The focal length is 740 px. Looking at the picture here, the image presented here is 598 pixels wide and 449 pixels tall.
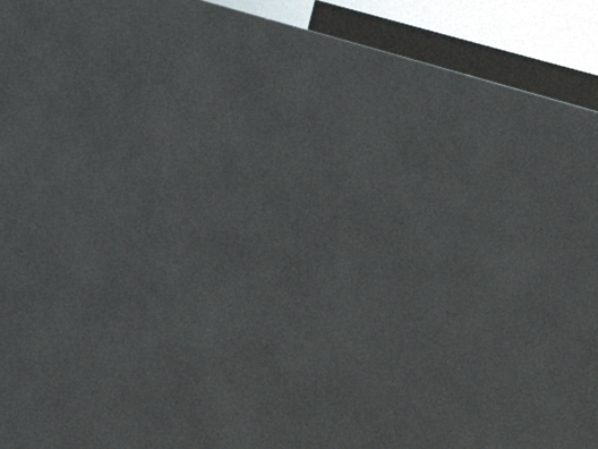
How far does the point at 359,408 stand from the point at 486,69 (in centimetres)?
62.4

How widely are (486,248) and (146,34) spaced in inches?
12.96

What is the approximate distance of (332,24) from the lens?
40.84 inches

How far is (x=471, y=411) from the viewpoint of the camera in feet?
1.661

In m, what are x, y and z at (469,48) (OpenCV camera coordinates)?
(0.235, -0.243, 1.017)

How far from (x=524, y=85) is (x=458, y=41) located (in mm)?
111

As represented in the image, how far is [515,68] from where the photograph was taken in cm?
101.4

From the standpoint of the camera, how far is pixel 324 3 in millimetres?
1033

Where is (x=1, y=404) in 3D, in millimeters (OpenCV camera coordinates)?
(-307, 185, 769)

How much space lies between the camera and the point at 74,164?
675 millimetres

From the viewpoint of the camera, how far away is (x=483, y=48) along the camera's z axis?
39.94 inches

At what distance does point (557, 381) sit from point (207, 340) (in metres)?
0.283

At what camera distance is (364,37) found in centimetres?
103.5

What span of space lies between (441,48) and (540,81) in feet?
0.472

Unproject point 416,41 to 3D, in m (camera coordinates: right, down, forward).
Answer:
(0.163, -0.254, 1.025)

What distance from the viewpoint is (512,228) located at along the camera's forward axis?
1.566ft

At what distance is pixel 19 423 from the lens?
2.487 feet
